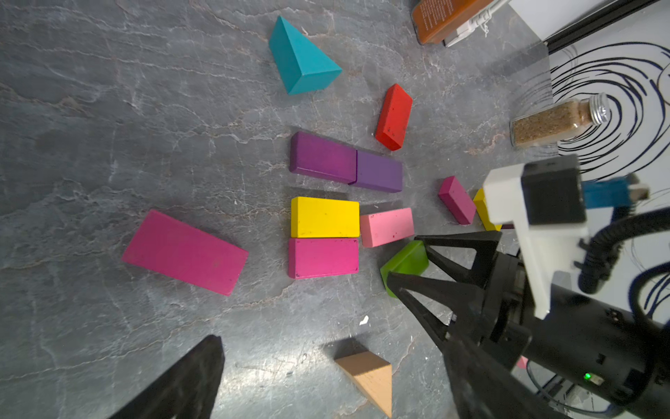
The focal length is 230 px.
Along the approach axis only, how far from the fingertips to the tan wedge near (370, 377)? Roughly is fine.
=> About 5 centimetres
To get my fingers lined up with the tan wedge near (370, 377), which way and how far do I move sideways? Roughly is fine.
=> 3 centimetres to the right
